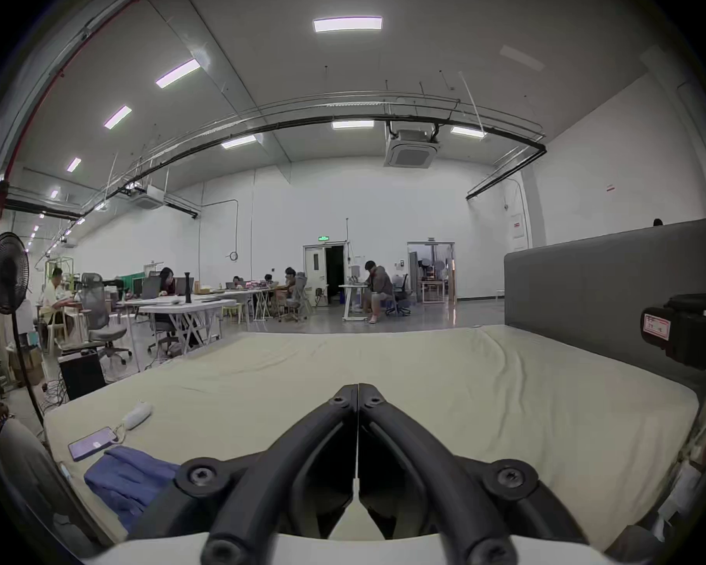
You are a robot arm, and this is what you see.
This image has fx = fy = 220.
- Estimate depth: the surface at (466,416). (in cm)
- 43.6 cm.
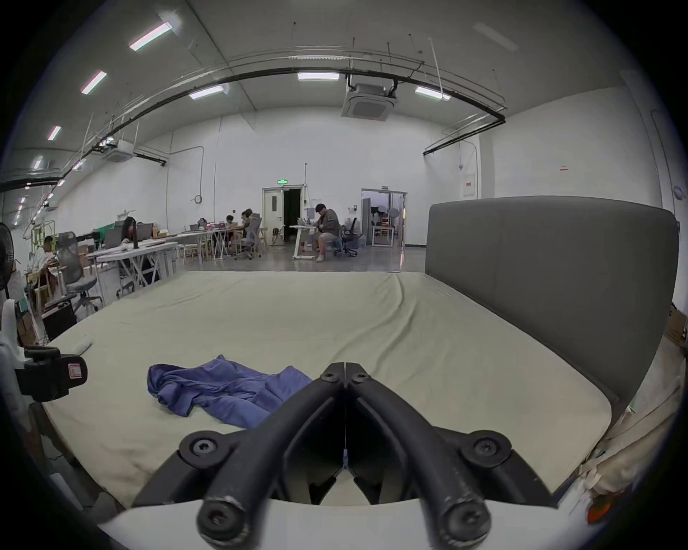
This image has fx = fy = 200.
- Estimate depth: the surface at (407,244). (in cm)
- 742.8 cm.
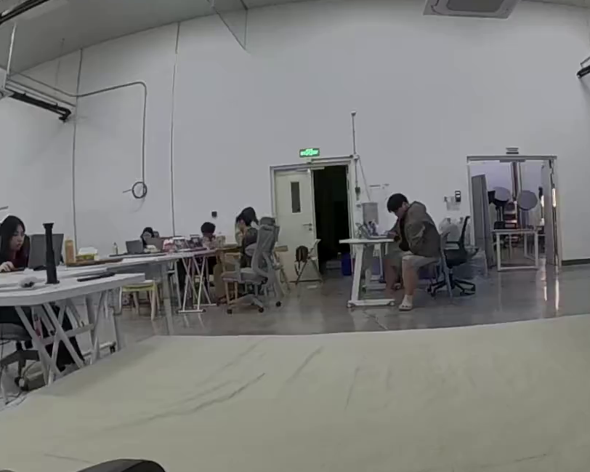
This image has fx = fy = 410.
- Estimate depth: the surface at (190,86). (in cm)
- 761.4 cm.
